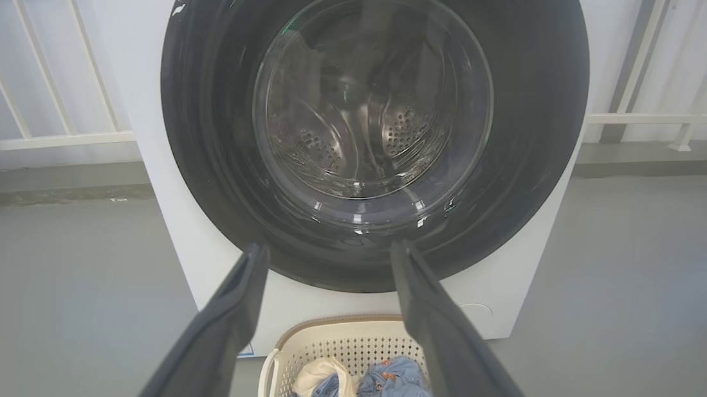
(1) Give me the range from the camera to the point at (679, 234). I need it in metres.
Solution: Looks like 0.965 metres.
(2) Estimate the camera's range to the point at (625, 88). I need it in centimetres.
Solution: 130.6 centimetres or so.
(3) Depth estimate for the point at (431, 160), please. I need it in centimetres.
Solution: Looks like 47.2 centimetres.
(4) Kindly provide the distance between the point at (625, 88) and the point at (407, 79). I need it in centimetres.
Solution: Looks like 139.2 centimetres.
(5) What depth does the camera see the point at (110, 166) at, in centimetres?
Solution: The point at (110, 166) sits about 118.2 centimetres away.
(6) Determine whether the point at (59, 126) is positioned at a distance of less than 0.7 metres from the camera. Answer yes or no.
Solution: no
